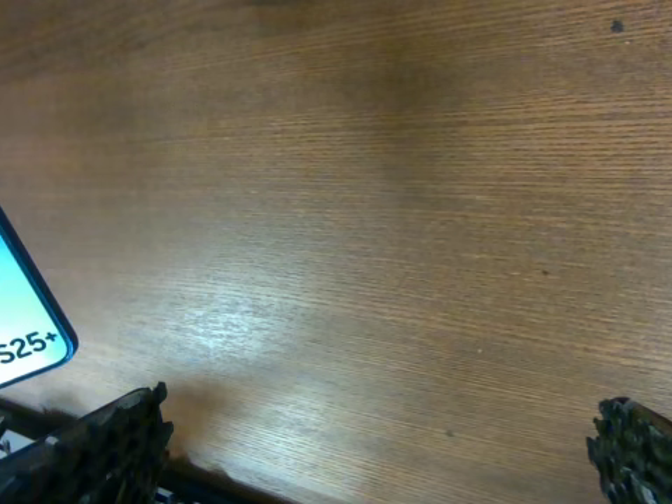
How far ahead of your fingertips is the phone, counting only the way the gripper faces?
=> 80 mm
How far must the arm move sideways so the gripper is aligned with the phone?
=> 154 mm left
